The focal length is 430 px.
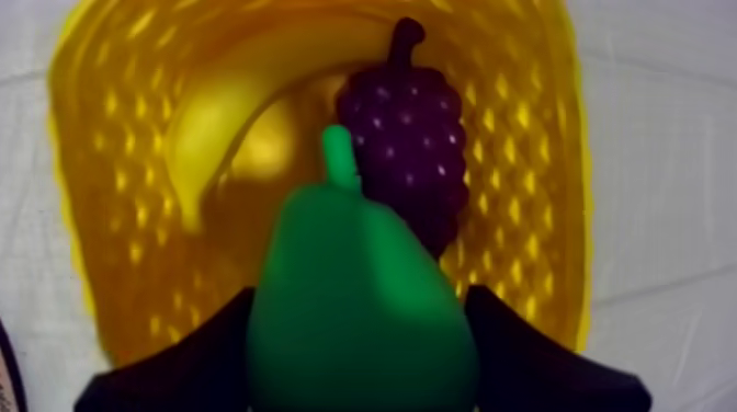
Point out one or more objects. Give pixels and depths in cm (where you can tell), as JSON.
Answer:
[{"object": "yellow basket", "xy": [98, 186], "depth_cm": 11.6}, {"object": "green pear", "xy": [356, 297]}, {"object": "banana", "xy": [219, 119], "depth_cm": 16.9}]

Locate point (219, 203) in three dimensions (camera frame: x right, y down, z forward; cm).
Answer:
(-8.0, -0.2, 20.3)

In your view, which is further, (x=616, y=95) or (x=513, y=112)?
(x=616, y=95)

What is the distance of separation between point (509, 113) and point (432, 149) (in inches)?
1.54

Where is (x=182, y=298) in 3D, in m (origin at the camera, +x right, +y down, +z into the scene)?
(-0.083, 0.038, 0.163)

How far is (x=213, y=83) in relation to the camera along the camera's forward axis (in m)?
0.164

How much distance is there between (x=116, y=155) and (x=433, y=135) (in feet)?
0.409

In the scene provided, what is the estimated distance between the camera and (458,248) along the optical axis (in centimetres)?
22.4

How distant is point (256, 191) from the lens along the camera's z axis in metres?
0.210

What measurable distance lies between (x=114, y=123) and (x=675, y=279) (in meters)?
0.386

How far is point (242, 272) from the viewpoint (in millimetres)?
209

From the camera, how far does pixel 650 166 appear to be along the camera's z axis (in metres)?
0.266

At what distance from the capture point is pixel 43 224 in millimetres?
193

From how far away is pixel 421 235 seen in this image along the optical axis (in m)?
0.190

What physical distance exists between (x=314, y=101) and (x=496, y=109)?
9.0 centimetres

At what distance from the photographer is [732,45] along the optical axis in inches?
10.74

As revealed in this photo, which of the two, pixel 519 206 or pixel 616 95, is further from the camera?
pixel 616 95
